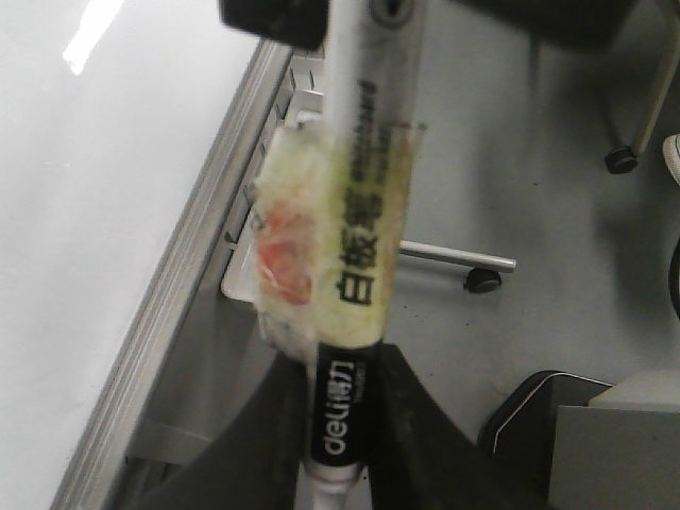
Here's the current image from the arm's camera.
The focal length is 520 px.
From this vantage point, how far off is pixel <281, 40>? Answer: Depth: 92mm.
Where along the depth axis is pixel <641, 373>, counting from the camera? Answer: Approximately 1028mm.
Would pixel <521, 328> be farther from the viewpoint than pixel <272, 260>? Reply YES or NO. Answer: YES
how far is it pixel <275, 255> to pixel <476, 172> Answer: Somewhere around 1199mm.
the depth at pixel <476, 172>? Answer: About 1238mm from the camera.
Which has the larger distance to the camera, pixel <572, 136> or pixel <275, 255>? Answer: The more distant is pixel <572, 136>.
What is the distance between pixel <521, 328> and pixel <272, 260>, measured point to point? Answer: Around 1079mm.
